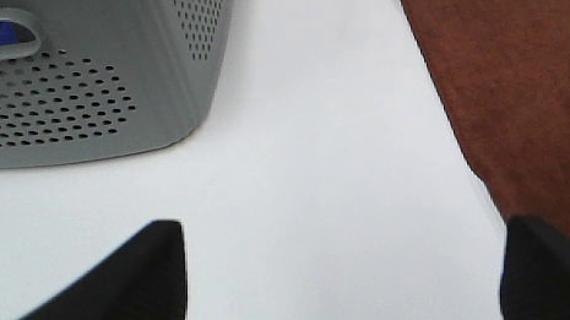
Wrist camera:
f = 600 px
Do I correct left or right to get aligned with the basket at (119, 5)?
left
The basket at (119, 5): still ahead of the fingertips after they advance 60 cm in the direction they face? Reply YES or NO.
NO
